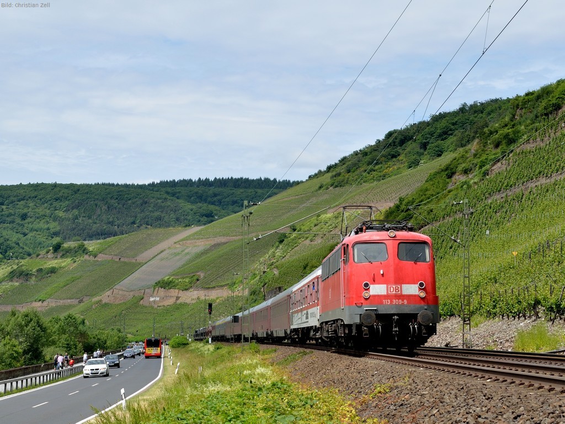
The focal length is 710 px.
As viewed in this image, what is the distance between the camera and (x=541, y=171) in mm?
70000

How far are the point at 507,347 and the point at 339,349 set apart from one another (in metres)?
10.1

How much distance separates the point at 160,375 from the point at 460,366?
137ft

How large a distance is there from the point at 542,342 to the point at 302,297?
13640 millimetres

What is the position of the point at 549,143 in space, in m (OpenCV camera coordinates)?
(28.27, -7.27, 75.38)

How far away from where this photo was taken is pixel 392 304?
74.7 feet

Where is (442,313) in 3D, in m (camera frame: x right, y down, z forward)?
(12.16, 7.72, 54.06)

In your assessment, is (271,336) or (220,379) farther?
(271,336)

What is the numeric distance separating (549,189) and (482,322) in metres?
23.2

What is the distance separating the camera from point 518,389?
1180 centimetres

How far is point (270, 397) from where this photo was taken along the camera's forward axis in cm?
1597

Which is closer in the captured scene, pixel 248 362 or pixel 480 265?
pixel 248 362

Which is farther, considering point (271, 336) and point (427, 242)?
point (271, 336)

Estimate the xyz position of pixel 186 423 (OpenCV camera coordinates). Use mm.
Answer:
(-1838, 4028, 13602)

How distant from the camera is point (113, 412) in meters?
17.6

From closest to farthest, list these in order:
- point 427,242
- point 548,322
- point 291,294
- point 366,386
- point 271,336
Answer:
1. point 366,386
2. point 427,242
3. point 548,322
4. point 291,294
5. point 271,336

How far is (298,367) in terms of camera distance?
86.4 feet

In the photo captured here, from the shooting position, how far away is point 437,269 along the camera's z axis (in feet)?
227

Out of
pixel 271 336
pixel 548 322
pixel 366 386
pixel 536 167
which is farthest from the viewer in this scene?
pixel 536 167

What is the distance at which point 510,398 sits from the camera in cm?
1069

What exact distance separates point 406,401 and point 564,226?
152 ft

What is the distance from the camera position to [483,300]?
160 ft

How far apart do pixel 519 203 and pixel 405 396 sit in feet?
193
